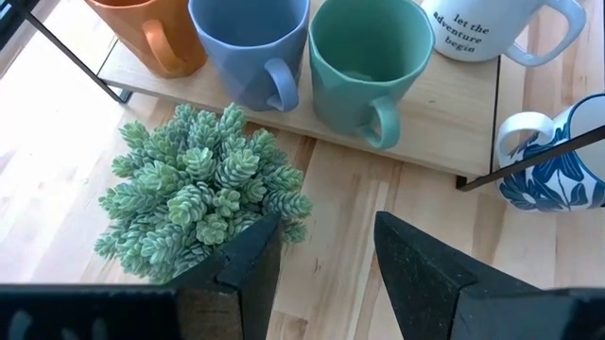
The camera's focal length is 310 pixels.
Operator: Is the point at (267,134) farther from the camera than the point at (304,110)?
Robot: nope
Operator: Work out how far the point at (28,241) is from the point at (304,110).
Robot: 30.2 cm
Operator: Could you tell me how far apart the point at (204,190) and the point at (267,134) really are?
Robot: 6.6 cm
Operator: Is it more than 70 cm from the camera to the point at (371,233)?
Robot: nope
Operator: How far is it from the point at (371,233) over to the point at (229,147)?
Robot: 17.6 cm
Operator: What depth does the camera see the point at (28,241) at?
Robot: 30.0 cm
